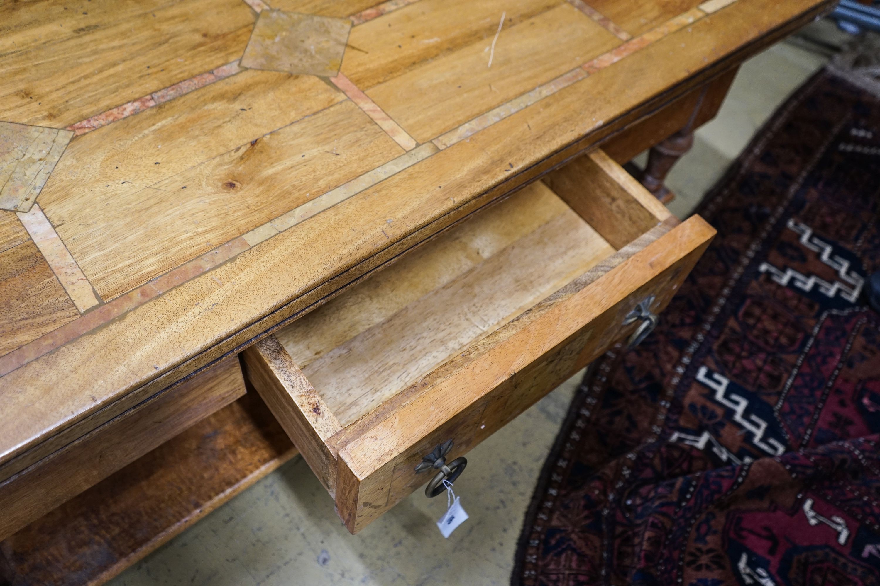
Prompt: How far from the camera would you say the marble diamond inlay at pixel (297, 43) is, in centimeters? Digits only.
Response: 119

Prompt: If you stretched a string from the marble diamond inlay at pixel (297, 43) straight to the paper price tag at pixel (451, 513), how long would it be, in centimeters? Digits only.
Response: 53

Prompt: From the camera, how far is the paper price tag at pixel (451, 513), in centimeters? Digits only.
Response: 116

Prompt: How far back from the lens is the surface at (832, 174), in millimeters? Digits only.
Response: 1762

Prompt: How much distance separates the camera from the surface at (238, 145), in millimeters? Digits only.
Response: 1097

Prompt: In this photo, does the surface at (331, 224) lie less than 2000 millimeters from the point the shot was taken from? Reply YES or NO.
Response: YES

